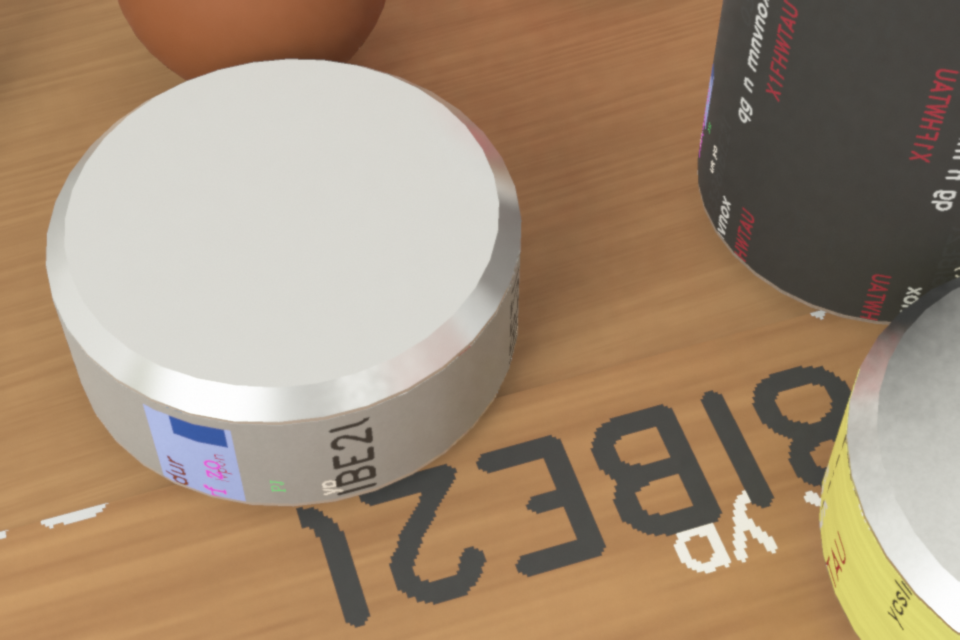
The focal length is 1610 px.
dist point <314, 332> to the can at <289, 280> = 1.2cm
measured distance point <910, 203> to point <207, 599> = 14.1cm
depth of point <882, 58> = 25.9cm
which nearer the can at <289, 280> or point <50, 184> = the can at <289, 280>
point <116, 98> range from camera = 35.4cm
point <314, 332> camera range = 27.0cm
point <910, 203> depth estimate = 28.2cm
